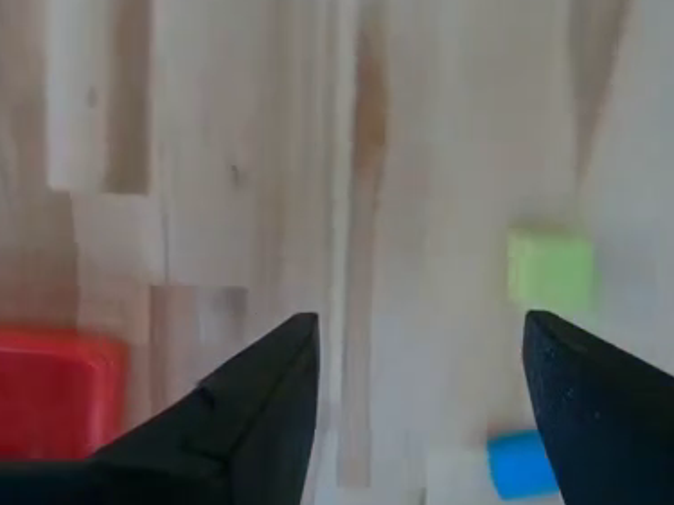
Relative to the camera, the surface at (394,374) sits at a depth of 27 cm.
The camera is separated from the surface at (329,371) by 27 cm.
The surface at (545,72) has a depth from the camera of 25 cm.
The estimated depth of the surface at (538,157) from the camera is 26 cm.
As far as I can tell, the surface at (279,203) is 26 cm from the camera.
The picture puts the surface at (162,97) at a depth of 25 cm.
